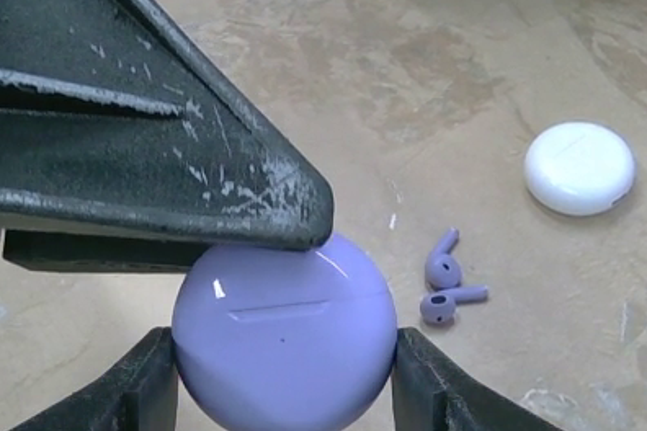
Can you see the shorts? no
